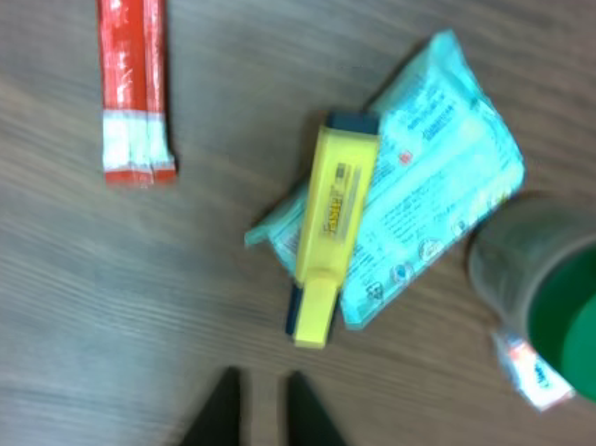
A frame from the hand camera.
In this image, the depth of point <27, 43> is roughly 194 millimetres.
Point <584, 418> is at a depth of 306 millimetres.
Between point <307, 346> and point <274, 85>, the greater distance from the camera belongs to point <307, 346>.
